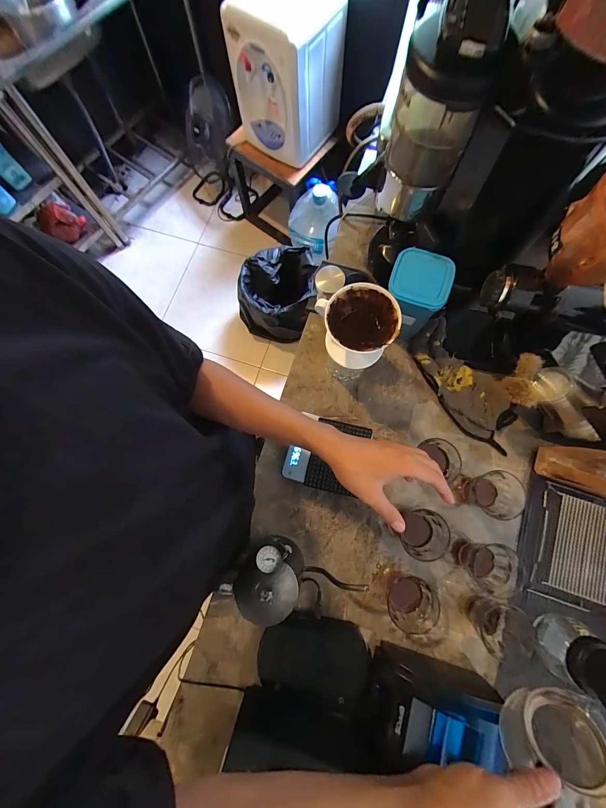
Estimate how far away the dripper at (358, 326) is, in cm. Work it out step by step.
Edge pixels: (362, 282), (362, 370)
Real span ≈ 14.8 cm
Span in the image = 370 - 282 = 88 px
Focal length ≈ 310 px
Distance = focal length · real span / span in the image = 310 · 14.8 / 88 = 52.1 cm
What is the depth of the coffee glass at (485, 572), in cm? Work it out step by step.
Edge pixels: (453, 560), (518, 560)
Real span ≈ 11.3 cm
Span in the image = 518 - 453 = 65 px
Distance = focal length · real span / span in the image = 310 · 11.3 / 65 = 53.9 cm
